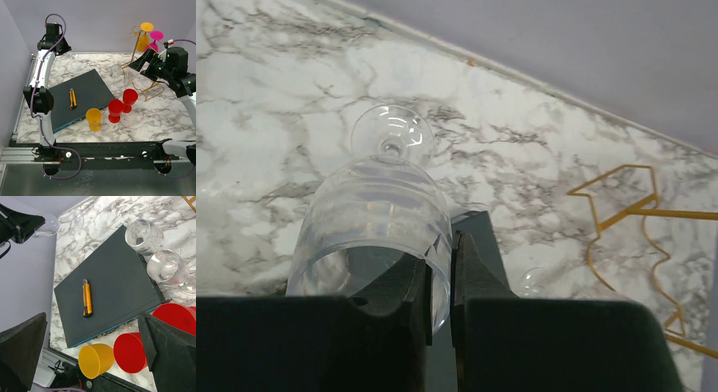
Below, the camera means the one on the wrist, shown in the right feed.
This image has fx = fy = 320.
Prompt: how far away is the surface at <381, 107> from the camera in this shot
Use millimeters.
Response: Around 379 mm

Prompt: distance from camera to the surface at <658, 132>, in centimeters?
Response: Around 61.2 cm

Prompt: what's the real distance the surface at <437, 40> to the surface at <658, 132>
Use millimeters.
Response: Around 466 mm

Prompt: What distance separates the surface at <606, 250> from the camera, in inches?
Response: Around 22.0 in

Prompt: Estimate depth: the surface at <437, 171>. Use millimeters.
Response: Around 414 mm

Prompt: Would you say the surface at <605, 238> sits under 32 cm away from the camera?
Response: No

